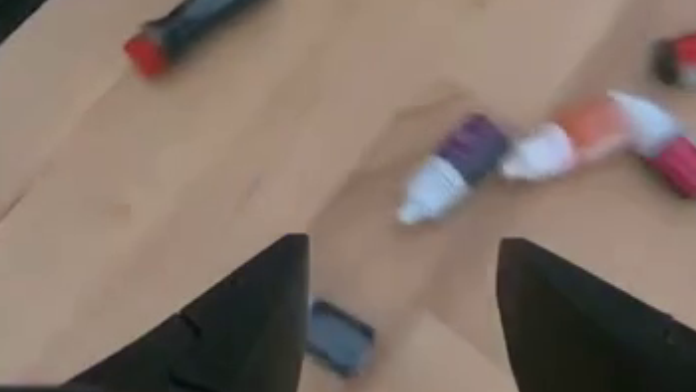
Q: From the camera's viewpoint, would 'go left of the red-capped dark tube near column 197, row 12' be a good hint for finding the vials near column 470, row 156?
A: No
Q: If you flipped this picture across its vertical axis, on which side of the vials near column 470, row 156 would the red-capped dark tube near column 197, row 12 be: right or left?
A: Right
